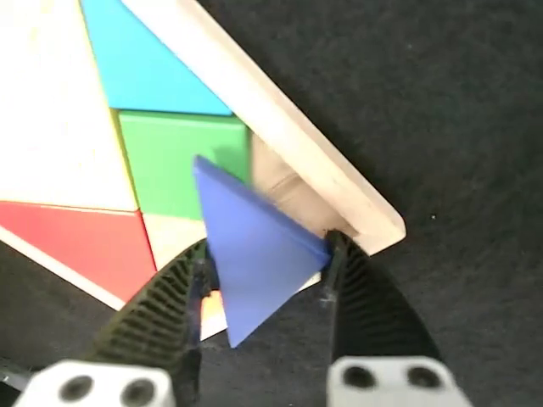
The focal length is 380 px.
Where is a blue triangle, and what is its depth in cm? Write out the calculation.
Pixel: (265, 254)
Opposite edges: (211, 252), (309, 231)
Size in pixels = √((309 − 211)² + (252 − 231)²) = 100 px
Actual size ≈ 3.1 cm
Distance = focal length × actual size / size in pixels = 380 × 3.1 / 100 = 11.8 cm
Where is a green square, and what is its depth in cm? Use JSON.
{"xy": [163, 142], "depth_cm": 11.4}
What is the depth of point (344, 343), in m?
0.086
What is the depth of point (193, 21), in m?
0.093
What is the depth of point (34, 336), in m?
0.195
